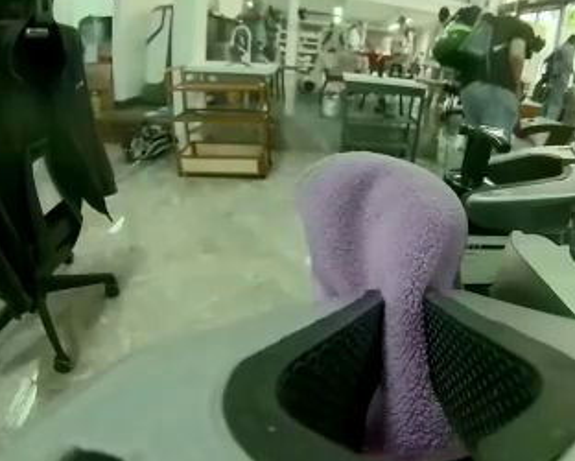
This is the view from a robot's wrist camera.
Prompt: From the camera's viewpoint, is pixel [524, 220] closer in than pixel [164, 13]? Answer yes or no.
Response: Yes

Prompt: Work out which of pixel [181, 117] and the purple cloth at [387, 235] is closer to the camera.
Response: purple cloth at [387, 235]

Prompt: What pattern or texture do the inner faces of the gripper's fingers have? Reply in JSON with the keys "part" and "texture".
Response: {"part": "inner faces of the gripper fingers", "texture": "a grid of small raised bumps or dimples"}

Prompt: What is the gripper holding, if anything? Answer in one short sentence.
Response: The gripper is holding a fluffy purple cloth between its two fingers.

Prompt: Which lies at a shorter distance from the camera: pixel [389, 187] or pixel [148, 111]?
Response: pixel [389, 187]

Prompt: Distance from the purple cloth at [387, 235] to pixel [148, 111] (feet)?
Response: 10.5

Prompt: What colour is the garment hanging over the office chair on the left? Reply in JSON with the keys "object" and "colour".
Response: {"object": "garment on the office chair", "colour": "black"}

